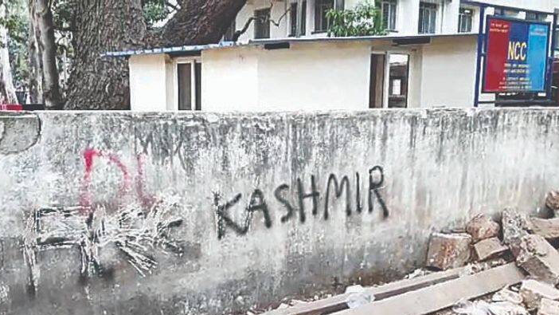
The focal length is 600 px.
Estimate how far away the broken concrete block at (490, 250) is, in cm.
547.7
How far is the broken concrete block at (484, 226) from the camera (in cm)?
569.1
